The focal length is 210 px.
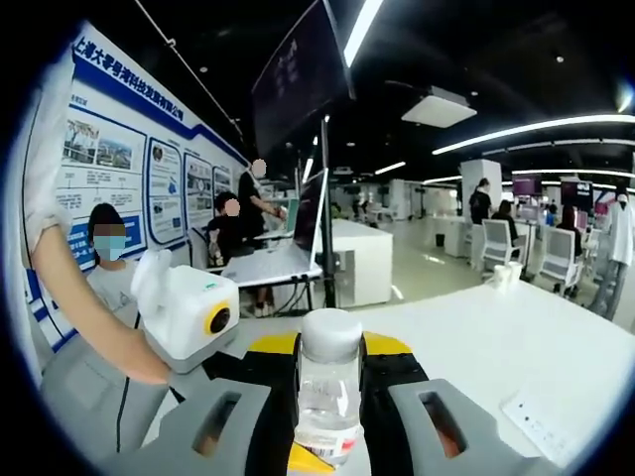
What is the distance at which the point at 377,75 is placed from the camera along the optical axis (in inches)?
80.06

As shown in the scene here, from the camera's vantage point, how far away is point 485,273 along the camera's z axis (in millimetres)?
2516

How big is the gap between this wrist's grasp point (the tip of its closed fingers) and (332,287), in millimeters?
567

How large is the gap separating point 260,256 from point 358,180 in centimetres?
457.3

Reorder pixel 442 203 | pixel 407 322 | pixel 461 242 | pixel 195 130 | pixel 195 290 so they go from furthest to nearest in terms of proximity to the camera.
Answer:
pixel 442 203 > pixel 461 242 > pixel 195 130 > pixel 407 322 > pixel 195 290

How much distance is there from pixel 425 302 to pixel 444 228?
167.41 inches

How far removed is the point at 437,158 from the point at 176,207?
5621mm

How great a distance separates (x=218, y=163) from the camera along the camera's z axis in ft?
10.89

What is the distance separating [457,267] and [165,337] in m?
3.94

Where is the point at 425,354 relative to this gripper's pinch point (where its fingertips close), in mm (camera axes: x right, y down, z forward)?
(195, 184, 236)

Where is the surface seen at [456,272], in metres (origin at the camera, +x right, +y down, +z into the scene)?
(2.113, 0.504, 2.951)

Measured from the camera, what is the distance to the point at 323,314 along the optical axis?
0.375ft

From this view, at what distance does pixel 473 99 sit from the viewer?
1949mm

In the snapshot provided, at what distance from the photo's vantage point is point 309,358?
0.11m

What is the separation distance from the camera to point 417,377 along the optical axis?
0.206ft

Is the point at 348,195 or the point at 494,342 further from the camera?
the point at 348,195

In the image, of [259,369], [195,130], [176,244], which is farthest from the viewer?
[195,130]

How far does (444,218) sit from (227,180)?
4.69 meters

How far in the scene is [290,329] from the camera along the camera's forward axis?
1.644 feet

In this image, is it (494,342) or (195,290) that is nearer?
(195,290)

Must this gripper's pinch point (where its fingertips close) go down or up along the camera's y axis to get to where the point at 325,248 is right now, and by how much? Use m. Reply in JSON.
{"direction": "up", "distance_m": 0.034}

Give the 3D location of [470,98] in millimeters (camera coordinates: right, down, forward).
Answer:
(2058, -2063, 1951)

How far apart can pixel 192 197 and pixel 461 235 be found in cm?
473.7

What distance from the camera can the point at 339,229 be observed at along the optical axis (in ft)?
8.29

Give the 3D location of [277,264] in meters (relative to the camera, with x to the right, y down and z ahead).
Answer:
(-0.142, 0.064, 0.575)

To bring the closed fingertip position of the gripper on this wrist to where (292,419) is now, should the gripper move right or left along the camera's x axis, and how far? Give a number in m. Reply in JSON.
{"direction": "left", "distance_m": 0.022}

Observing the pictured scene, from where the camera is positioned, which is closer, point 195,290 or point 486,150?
point 195,290
